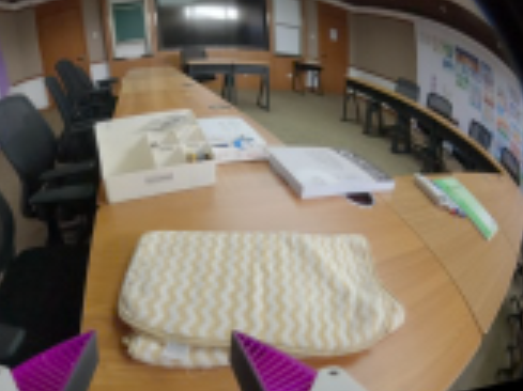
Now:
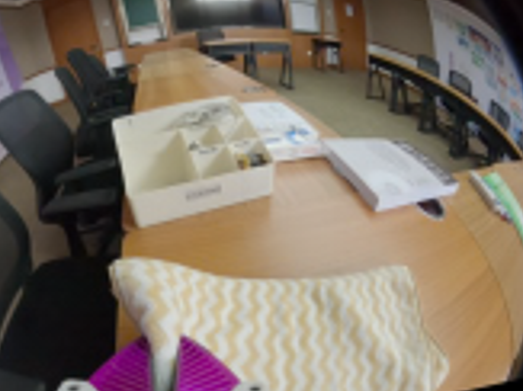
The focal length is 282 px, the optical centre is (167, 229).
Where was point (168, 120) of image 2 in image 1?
[138, 125]
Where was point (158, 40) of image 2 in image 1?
[143, 55]
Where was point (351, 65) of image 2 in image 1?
[330, 89]
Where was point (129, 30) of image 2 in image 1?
[116, 44]
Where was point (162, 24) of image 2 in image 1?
[148, 40]
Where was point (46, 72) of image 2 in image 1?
[34, 78]
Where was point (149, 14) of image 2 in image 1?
[136, 29]
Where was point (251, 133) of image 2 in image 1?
[201, 137]
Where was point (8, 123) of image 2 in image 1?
[1, 121]
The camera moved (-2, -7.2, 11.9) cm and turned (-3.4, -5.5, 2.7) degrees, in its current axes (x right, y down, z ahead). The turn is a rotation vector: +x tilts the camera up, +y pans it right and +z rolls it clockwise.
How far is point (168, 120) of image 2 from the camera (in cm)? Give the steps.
Same point in image 1: (138, 125)
Lens distortion: too large to triangulate
Depth ≈ 44.9 cm
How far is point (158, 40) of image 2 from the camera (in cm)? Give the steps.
Same point in image 1: (143, 55)
Lens distortion: too large to triangulate
Depth ≈ 428.2 cm
